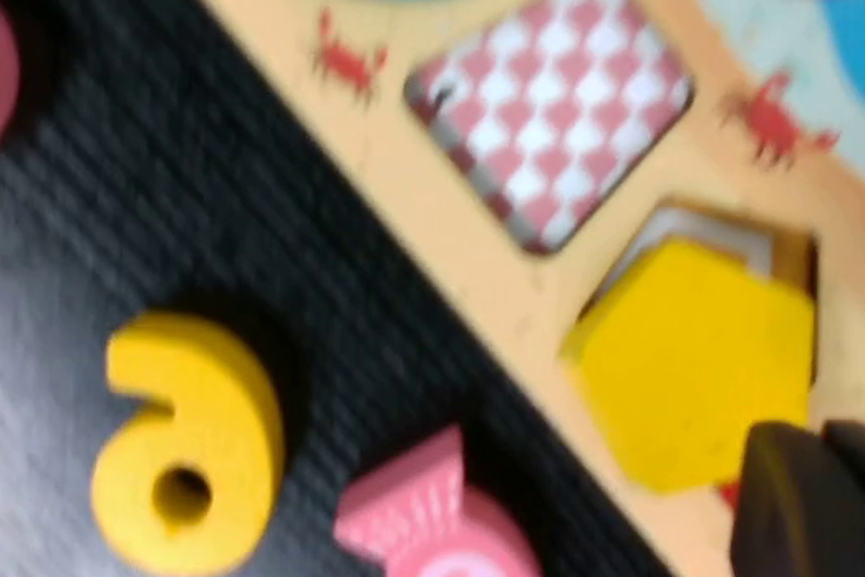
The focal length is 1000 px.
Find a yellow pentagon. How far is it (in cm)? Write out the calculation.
Position in the image: (698, 357)
Edges: (604, 436), (789, 286)
Size in the image = √((789 - 604)² + (436 - 286)²) = 238 px
True size ≈ 3.4 cm
Distance from the camera = focal length × true size / size in the image = 1000 × 3.4 / 238 = 14.3 cm
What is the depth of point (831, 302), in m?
0.150
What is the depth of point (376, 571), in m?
0.167
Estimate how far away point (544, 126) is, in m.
0.148
